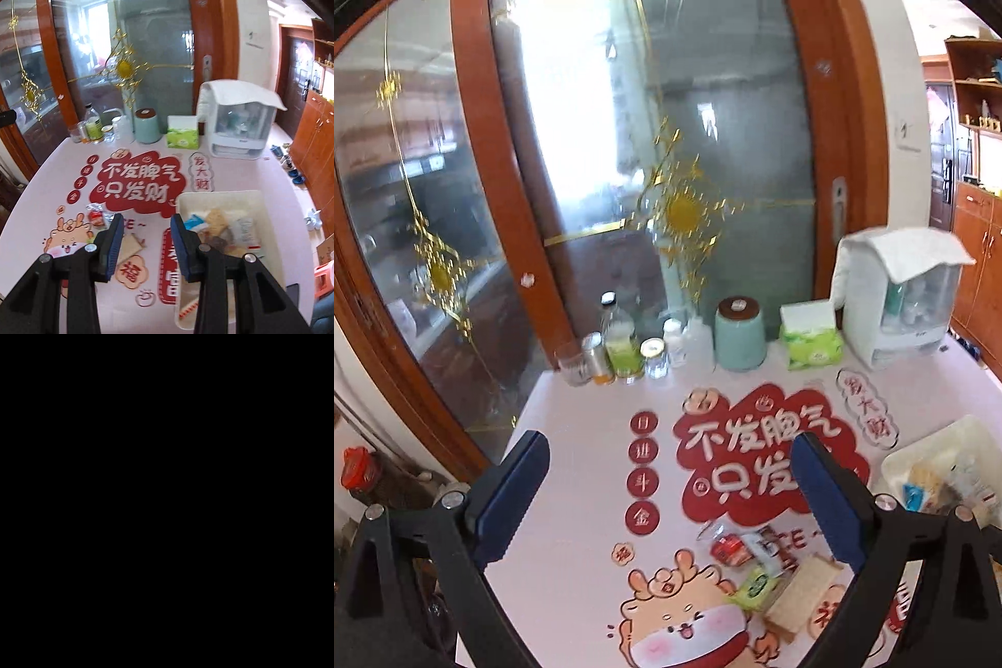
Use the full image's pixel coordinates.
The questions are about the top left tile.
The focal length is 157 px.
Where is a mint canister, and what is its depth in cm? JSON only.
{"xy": [146, 126], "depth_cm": 62.1}
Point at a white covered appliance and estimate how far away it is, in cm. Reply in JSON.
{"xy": [239, 123], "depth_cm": 46.8}
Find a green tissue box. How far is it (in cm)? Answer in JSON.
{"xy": [182, 136], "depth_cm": 60.5}
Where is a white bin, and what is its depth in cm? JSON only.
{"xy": [221, 198], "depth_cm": 37.7}
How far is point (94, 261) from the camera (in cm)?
7.1
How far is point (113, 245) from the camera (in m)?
0.085
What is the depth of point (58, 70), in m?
0.537
